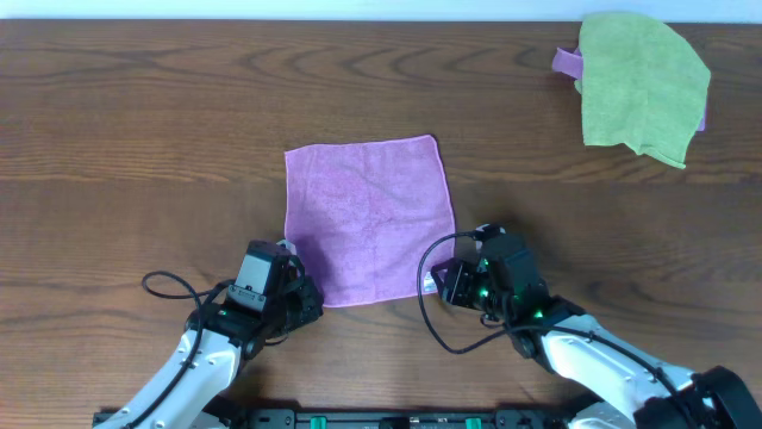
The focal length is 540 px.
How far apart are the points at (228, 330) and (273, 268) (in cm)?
10.4
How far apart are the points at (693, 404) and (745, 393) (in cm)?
4.2
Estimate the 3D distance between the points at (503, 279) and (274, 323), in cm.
30.7
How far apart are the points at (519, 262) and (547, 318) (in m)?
0.074
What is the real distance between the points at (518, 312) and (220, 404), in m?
0.399
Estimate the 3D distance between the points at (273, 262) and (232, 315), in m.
0.081
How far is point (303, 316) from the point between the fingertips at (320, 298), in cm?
10.3
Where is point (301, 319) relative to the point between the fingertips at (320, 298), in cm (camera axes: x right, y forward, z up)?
-1.6, -10.1, -1.5
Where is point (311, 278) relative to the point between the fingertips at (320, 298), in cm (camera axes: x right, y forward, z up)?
-0.3, -9.5, 4.4
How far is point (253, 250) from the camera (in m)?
0.670
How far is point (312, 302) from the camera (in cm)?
77.5
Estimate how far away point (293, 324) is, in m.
0.781
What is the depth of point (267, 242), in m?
0.725
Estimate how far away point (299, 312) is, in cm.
77.6
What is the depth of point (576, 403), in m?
0.701
